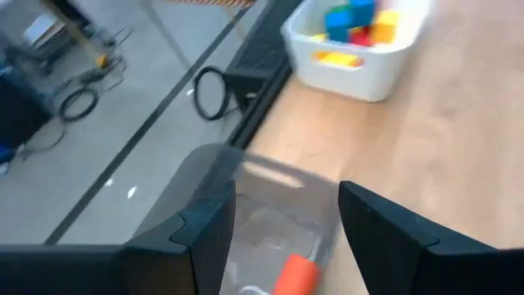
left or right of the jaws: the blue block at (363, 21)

right

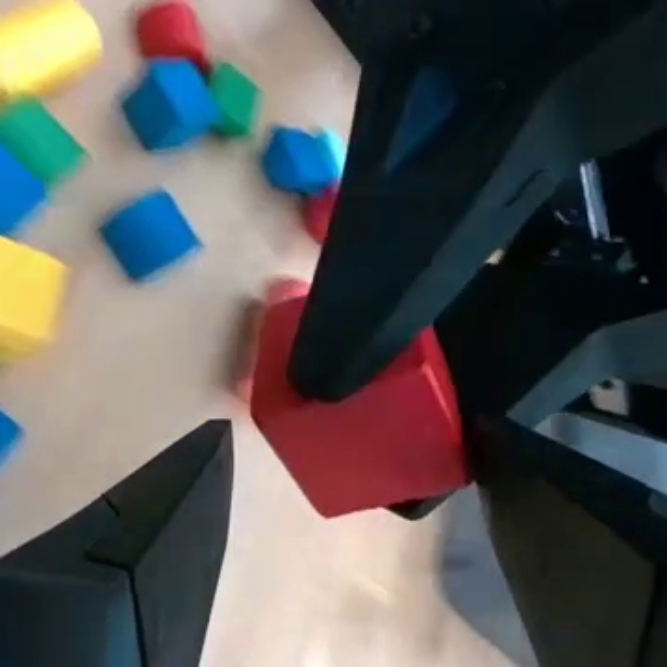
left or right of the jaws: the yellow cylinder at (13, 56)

left

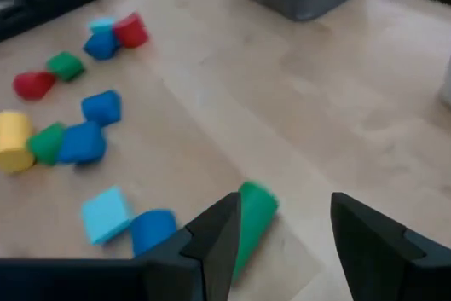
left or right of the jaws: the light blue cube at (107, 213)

left

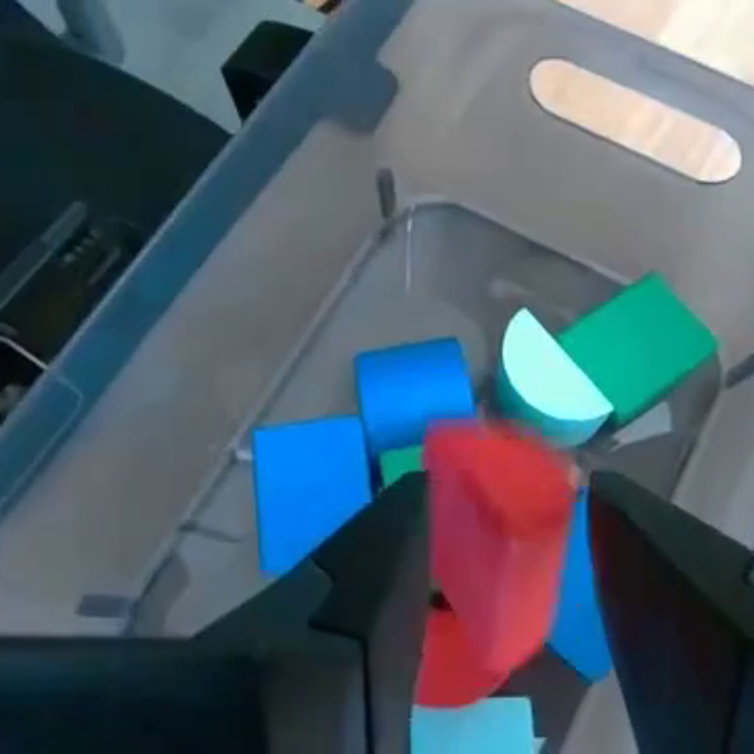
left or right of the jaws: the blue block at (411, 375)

left

